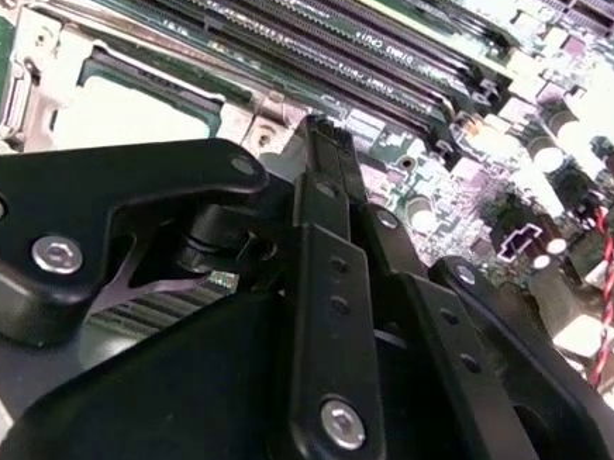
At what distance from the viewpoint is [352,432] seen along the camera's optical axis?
65mm

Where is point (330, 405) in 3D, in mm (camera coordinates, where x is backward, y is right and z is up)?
(-67, 3, -20)

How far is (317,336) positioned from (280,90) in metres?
0.101

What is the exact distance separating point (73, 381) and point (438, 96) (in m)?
0.127

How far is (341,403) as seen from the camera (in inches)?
2.69

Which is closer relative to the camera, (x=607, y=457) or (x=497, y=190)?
(x=607, y=457)

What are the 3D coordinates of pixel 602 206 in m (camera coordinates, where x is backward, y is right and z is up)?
(-0.165, 0.085, 0.007)

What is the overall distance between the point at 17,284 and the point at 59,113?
0.109 meters

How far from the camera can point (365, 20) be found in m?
0.146

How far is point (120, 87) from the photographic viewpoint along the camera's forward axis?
154 millimetres

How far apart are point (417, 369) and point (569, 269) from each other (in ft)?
0.419

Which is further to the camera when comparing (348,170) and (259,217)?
(348,170)

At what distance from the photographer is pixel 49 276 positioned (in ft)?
0.225

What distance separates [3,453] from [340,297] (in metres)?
0.049

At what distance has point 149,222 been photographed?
0.316 feet

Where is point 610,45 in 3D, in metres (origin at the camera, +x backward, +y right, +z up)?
(-0.153, 0.082, 0.050)

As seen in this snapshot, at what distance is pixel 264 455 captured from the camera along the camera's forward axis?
6.5 centimetres

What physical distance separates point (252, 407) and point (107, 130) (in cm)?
11.8

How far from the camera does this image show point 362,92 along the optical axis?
0.158 meters

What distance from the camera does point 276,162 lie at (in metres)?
0.139

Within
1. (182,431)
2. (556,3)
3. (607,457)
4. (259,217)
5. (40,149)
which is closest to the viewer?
(182,431)

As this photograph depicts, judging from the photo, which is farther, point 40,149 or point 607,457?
point 40,149

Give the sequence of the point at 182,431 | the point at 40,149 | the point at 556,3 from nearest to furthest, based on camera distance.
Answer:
the point at 182,431 → the point at 556,3 → the point at 40,149
